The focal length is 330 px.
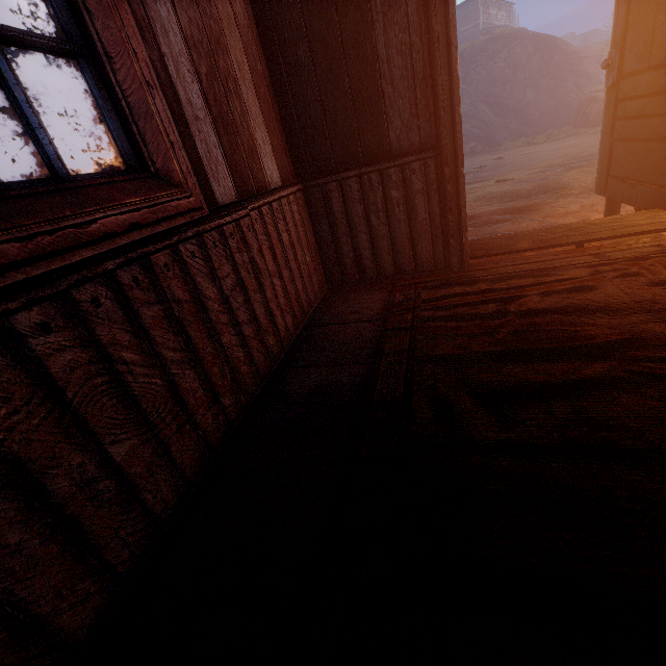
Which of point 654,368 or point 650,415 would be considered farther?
point 654,368

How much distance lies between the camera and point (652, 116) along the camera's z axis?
251cm

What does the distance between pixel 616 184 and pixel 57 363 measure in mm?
4238

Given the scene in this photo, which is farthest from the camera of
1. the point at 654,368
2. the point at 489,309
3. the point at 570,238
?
the point at 570,238

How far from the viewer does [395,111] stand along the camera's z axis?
214cm

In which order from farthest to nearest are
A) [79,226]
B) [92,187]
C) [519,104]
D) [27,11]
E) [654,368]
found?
[27,11], [519,104], [654,368], [92,187], [79,226]

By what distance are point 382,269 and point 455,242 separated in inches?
22.2

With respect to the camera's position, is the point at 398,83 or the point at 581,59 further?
the point at 581,59

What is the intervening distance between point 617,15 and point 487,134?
27338 millimetres

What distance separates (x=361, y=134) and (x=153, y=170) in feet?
5.11

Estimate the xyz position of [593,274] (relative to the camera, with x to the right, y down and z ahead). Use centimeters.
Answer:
(150, -34, 191)

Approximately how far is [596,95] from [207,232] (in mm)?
28493

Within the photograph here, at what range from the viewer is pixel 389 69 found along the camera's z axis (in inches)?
80.3

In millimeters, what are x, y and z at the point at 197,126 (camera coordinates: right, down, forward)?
(-603, -917, 1479)

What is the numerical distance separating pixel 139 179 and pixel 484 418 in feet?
4.65

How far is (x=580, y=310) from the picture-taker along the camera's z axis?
162 cm

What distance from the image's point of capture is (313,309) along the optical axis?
249cm

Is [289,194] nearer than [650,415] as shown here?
No

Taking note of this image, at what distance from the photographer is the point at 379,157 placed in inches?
90.0

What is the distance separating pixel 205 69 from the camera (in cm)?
157

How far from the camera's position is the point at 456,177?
216cm

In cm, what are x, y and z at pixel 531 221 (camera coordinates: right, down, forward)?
(380, -214, 638)

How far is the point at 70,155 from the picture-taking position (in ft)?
77.4
